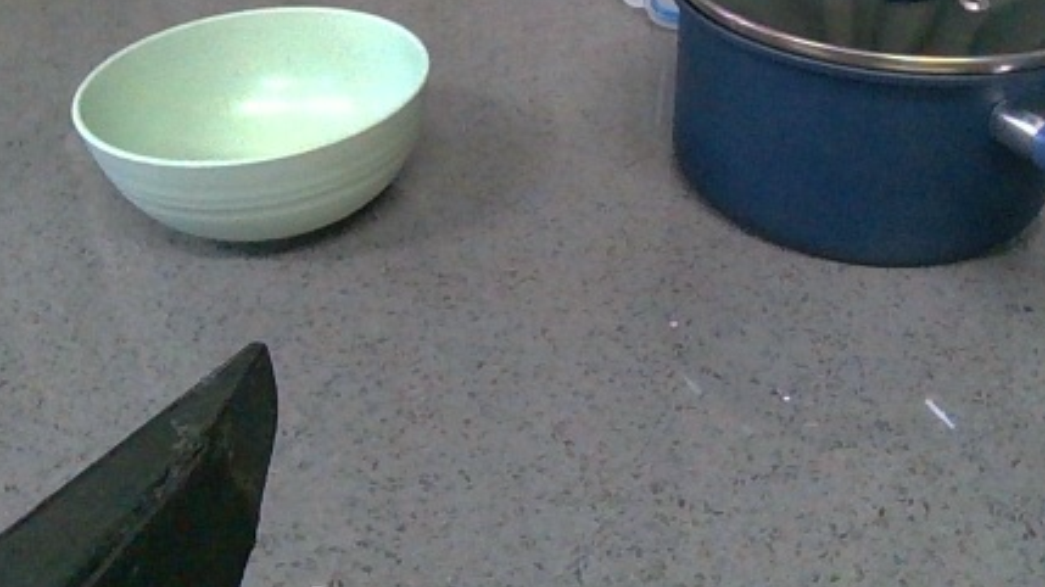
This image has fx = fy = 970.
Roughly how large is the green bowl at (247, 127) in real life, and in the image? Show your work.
True size: about 12.3 cm
Edge pixels: (74, 124), (420, 124)
Size in the image = 420 - 74 = 346 px
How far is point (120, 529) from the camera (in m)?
0.072
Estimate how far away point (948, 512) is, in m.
0.265
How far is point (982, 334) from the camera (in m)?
0.328
